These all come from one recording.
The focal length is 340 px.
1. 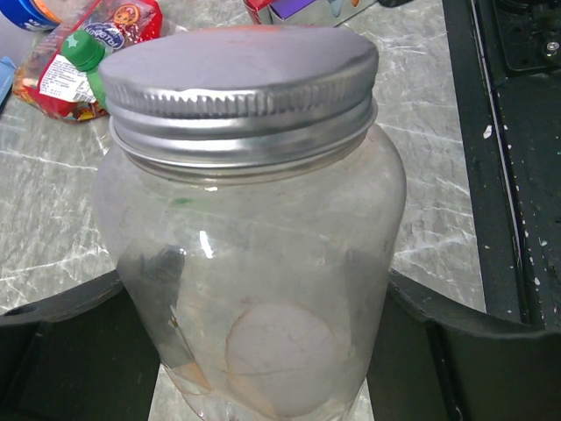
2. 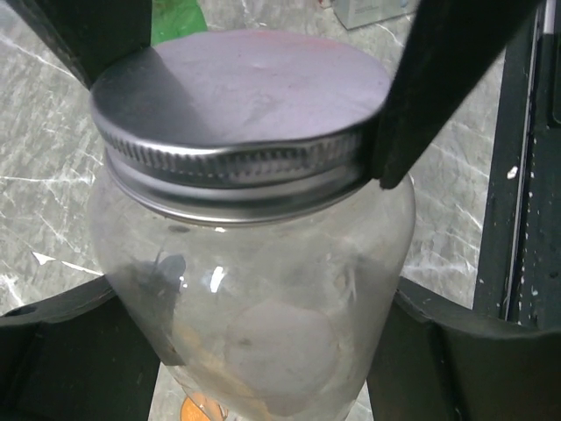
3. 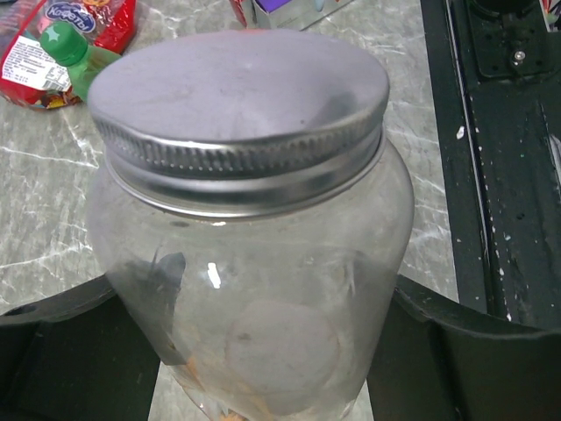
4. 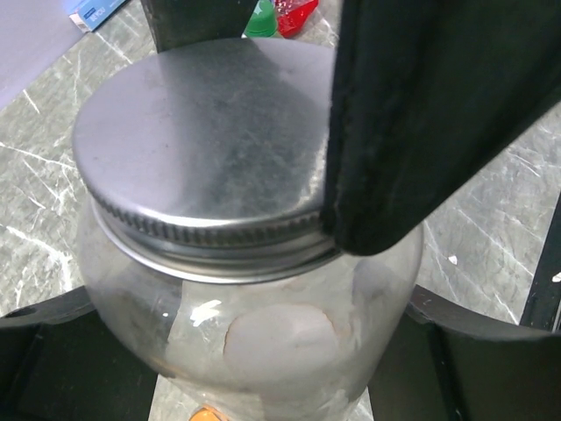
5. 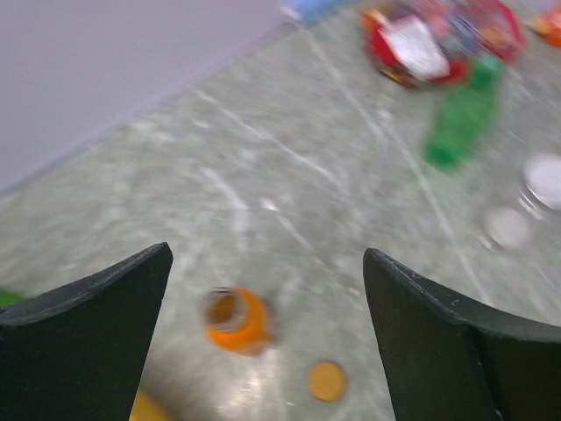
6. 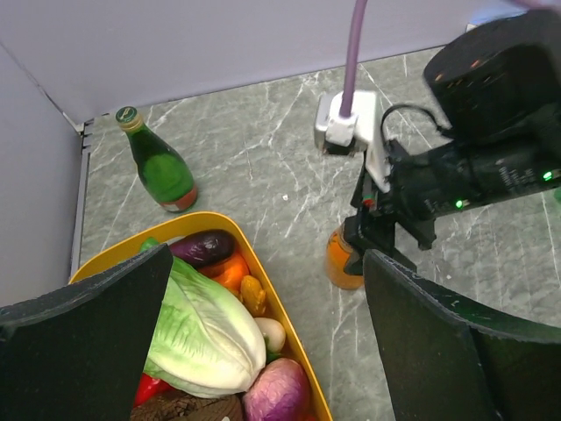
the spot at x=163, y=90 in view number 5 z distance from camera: 60.1 cm
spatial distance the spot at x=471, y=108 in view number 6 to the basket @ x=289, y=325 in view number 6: 24.0 cm
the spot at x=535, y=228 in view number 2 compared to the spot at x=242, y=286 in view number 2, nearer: the spot at x=242, y=286 in view number 2
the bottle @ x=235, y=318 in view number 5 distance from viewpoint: 30.5 cm
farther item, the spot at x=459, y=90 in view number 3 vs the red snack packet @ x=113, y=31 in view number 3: the red snack packet @ x=113, y=31 in view number 3
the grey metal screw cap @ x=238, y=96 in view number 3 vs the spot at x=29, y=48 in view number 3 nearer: the grey metal screw cap @ x=238, y=96 in view number 3
